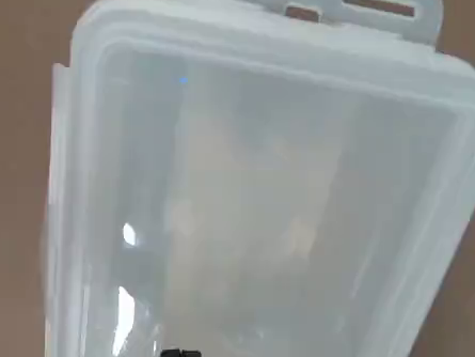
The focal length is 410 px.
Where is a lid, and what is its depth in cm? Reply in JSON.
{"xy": [270, 175], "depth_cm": 25.9}
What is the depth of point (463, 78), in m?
0.140
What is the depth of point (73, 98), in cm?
14.7
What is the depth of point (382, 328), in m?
0.225
